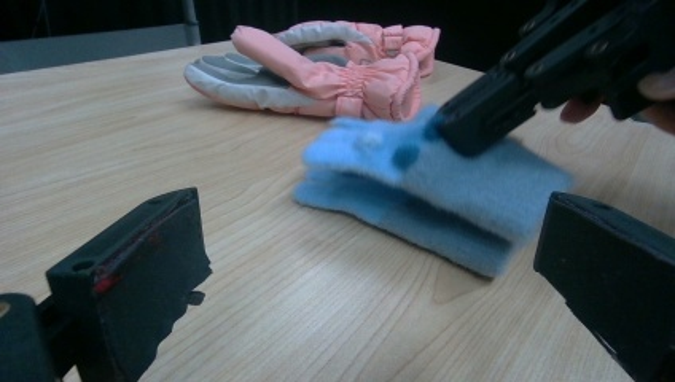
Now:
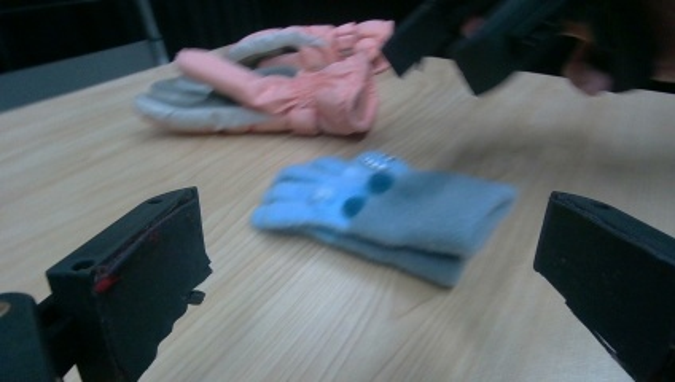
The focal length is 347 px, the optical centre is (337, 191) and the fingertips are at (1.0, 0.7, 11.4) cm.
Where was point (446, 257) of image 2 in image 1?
[496, 240]
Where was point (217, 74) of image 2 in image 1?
[270, 52]
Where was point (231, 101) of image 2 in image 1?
[280, 81]
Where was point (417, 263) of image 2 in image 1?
[463, 249]
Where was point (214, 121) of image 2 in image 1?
[261, 98]
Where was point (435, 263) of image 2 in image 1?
[482, 249]
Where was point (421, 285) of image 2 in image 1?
[463, 275]
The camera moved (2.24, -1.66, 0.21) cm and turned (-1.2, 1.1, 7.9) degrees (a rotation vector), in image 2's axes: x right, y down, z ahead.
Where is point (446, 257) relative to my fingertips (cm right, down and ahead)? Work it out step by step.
In image 1: (496, 240)
Lens distortion: small
Corrected for the turn = (496, 240) rotated by (1.2, -1.1, -7.9) degrees = (492, 211)
Disparity in x = 492 - 446 = 46 px
Pixels from centre = 492 - 337 = 155 px
Depth = (focal length × move right - pixels from centre × move ahead) / disparity = (347 × 2.24 - 155 × 0.21) / 46 = (777.28 - 32.55) / 46 = 744.73 / 46 = 16.2 cm
Right of the camera = (x - centre x) × depth / focal length = (446 - 337) × 16.2 / 347 = 5.1 cm
Down from the camera = (y - centre y) × depth / focal length = (257 - 191) × 16.2 / 347 = 3.1 cm
Offset = (right, down, depth) - fingertips = (5.1, 3.1, 16.2) - (1.0, 0.7, 11.4) = (4.1, 2.4, 4.8) cm
Between the fingers? no
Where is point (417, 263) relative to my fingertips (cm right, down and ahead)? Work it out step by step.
In image 1: (463, 249)
Lens distortion: small
Corrected for the turn = (463, 249) rotated by (1.2, -1.1, -7.9) degrees = (461, 224)
Disparity in x = 461 - 417 = 44 px
Pixels from centre = 461 - 337 = 124 px
Depth = (focal length × move right - pixels from centre × move ahead) / disparity = (347 × 2.24 - 124 × 0.21) / 44 = (777.28 - 26.04) / 44 = 751.24 / 44 = 17.1 cm
Right of the camera = (x - centre x) × depth / focal length = (417 - 337) × 17.1 / 347 = 3.9 cm
Down from the camera = (y - centre y) × depth / focal length = (263 - 191) × 17.1 / 347 = 3.5 cm
Offset = (right, down, depth) - fingertips = (3.9, 3.5, 17.1) - (1.0, 0.7, 11.4) = (2.9, 2.8, 5.7) cm
Between the fingers? no
